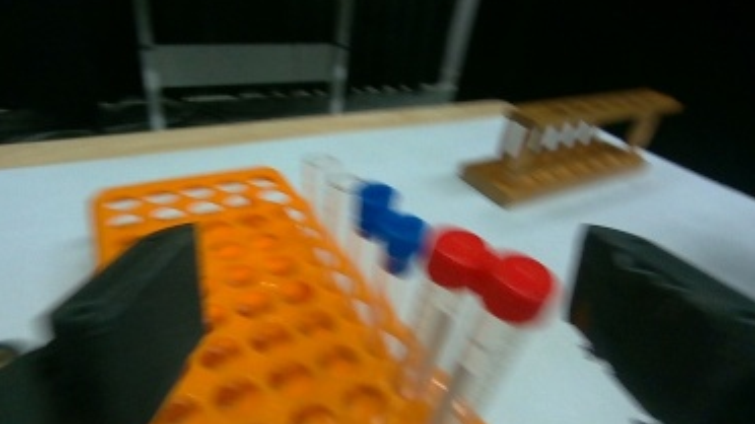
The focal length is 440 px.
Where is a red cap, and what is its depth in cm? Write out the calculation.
Location: (516, 280)
Edge pixels: (490, 311), (539, 263)
Span in pixels = √((539 − 490)² + (311 − 263)²) = 69 px
Real span ≈ 2.0 cm
Depth = focal length × real span ÷ span in pixels = 440 × 2.0 ÷ 69 = 12.8 cm
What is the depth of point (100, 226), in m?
0.25
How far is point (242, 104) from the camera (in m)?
2.17
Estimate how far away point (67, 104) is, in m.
1.54
